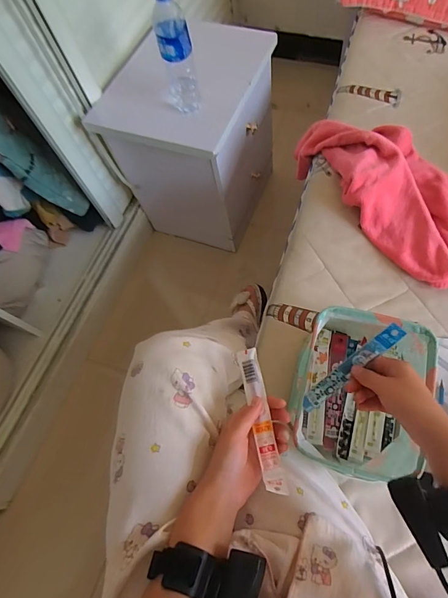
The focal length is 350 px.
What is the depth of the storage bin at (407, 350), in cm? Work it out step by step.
Edges: (362, 309), (362, 479)
Real size ≈ 24.2 cm
Apparent size = 479 - 309 = 170 px
Depth = focal length * real size / apparent size = 350 * 24.2 / 170 = 49.8 cm
